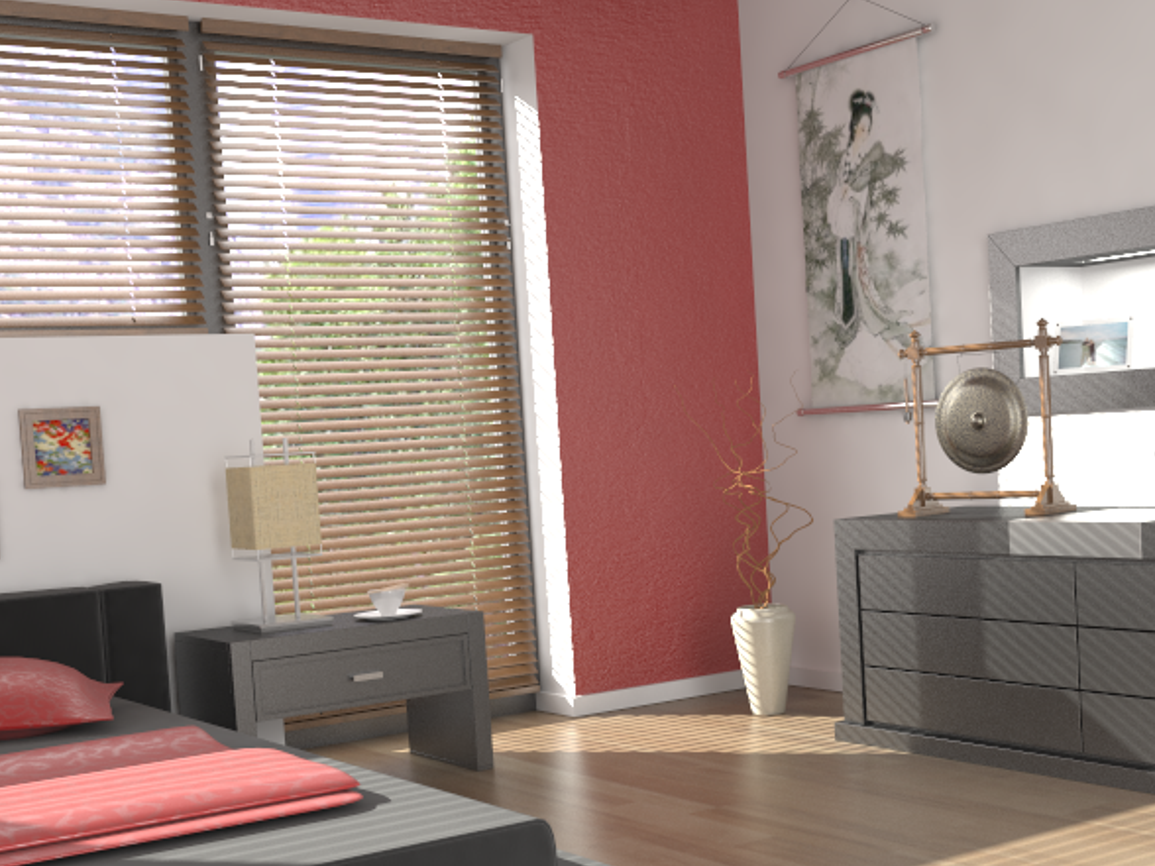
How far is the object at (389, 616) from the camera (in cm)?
461.9
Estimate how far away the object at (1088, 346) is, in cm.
480.3
